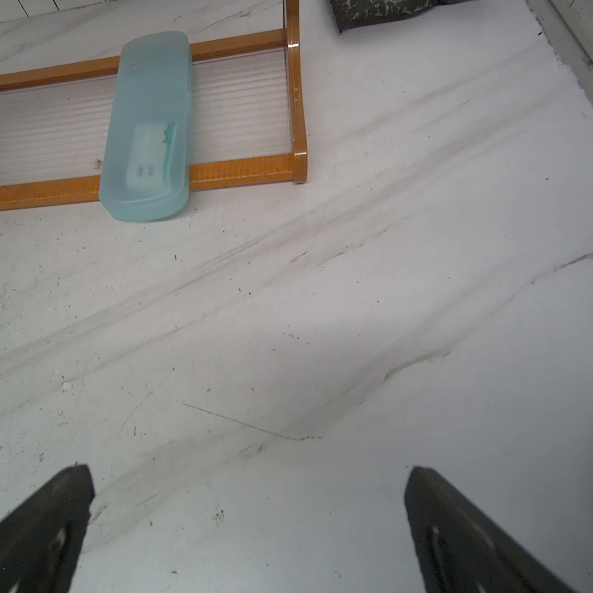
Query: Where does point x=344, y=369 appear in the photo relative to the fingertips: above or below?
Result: above
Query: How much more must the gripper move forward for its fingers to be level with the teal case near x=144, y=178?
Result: ~23 centimeters
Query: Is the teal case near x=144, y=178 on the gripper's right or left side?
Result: left
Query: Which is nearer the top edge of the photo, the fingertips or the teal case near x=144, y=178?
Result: the teal case near x=144, y=178
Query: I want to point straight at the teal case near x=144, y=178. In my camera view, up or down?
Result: up
